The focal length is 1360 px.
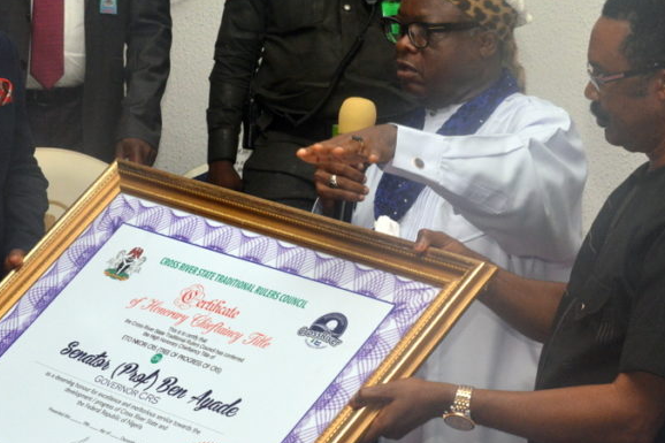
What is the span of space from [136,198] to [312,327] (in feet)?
1.74

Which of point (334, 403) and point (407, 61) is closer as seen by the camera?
point (334, 403)

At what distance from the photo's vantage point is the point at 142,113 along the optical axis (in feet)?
13.6

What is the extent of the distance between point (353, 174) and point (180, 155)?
297 centimetres

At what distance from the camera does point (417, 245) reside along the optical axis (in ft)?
7.60

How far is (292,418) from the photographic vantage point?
86.6 inches

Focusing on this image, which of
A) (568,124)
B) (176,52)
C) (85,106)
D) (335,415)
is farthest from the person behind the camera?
(176,52)

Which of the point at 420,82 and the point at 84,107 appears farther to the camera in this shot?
the point at 84,107

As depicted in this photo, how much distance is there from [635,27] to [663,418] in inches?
26.0

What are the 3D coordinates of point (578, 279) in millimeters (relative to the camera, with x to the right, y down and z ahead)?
(450, 105, 2497)

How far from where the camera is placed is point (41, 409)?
238cm

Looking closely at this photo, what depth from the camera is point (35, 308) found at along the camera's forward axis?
8.35 feet

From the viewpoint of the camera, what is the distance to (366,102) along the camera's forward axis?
2.68 meters

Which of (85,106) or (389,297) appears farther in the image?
(85,106)

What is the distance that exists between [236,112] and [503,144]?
180 cm

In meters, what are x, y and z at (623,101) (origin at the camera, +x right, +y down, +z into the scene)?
(0.50, -0.20, 2.33)

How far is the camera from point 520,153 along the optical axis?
2.64m

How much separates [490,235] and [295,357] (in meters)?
0.68

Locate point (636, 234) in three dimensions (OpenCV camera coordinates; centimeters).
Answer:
(51, 2, 227)

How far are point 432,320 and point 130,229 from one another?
67 centimetres

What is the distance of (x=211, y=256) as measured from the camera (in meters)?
2.48

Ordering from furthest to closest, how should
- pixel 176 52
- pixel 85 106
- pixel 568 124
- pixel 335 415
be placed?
pixel 176 52 > pixel 85 106 > pixel 568 124 > pixel 335 415

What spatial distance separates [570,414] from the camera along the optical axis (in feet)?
7.27
